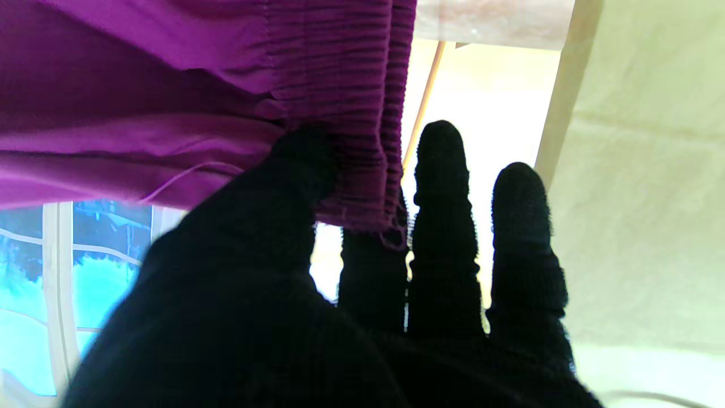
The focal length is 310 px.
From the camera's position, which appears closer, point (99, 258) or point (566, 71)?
point (566, 71)

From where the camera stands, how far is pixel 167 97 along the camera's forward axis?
0.135 meters

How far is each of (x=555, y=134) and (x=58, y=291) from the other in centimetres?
101.4

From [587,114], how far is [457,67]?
1.221 ft

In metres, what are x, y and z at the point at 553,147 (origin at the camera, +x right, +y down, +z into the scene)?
(0.093, -0.026, 0.152)

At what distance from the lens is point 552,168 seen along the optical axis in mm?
152

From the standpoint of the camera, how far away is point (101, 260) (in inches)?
27.40

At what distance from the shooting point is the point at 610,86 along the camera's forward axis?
0.439 ft

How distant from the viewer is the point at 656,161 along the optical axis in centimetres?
13.4

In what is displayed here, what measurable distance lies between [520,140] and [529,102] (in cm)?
5.5

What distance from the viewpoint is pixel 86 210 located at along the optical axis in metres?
0.676

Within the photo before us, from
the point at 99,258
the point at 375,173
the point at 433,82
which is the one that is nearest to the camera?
the point at 375,173

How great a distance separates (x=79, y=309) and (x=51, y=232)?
0.190 meters

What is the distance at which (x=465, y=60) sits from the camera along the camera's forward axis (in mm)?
461

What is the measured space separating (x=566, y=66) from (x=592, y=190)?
2.41 inches

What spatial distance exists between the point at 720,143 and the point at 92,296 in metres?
1.005

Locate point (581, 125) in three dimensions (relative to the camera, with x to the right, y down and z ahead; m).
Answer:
(0.100, -0.034, 0.142)

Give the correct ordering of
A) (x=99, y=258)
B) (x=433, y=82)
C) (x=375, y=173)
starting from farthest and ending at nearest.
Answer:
(x=99, y=258), (x=433, y=82), (x=375, y=173)

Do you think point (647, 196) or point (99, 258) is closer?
point (647, 196)

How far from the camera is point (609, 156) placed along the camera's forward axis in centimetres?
14.0

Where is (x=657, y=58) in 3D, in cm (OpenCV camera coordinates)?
(12.0, -5.8, 12.5)

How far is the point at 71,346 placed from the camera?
72.5 cm

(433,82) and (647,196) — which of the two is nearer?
(647,196)
